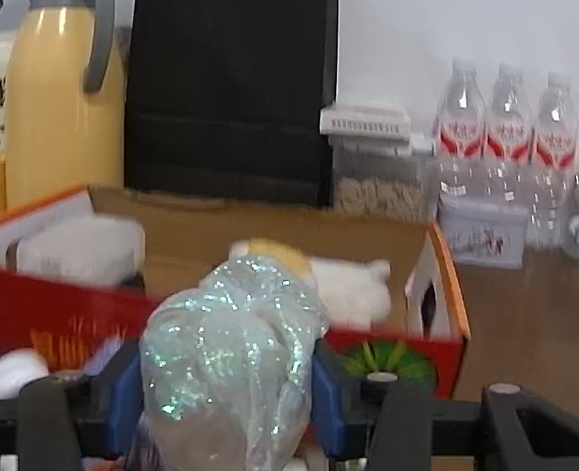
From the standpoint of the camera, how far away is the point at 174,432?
0.392 ft

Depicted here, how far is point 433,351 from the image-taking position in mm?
263

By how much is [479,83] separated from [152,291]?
1.605 feet

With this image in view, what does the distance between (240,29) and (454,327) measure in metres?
0.474

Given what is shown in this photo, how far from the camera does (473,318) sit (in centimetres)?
46.7

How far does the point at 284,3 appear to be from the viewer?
608mm

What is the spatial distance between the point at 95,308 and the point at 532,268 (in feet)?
1.646

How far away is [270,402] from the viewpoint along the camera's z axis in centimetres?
12.4

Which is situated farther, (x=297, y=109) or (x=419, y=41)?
(x=419, y=41)

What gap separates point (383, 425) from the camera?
0.274 feet

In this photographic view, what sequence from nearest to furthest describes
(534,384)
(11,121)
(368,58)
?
(534,384), (11,121), (368,58)

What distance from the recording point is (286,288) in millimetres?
145

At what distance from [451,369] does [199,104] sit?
0.494m

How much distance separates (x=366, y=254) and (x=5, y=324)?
0.301m

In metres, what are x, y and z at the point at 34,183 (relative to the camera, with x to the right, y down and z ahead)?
(-0.273, -0.055, 0.562)

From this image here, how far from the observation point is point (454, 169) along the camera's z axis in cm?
67.6

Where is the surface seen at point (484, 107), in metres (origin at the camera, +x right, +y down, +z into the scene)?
(0.252, -0.160, 0.680)

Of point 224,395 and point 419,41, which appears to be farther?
point 419,41

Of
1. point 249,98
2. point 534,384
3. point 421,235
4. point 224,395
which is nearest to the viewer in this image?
point 224,395

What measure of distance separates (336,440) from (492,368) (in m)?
0.318

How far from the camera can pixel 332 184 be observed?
2.169 feet

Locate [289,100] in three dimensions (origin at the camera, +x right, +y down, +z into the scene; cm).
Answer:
(0.1, -15.3, 63.3)

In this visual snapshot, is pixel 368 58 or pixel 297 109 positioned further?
pixel 368 58
